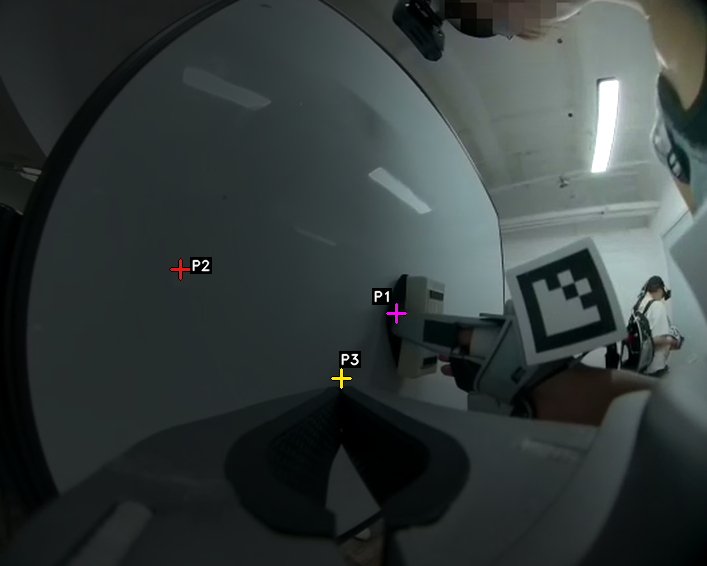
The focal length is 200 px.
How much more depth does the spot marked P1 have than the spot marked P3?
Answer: 4.5 centimetres
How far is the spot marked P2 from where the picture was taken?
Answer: 9.9 centimetres
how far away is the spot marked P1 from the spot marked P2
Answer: 20.4 centimetres
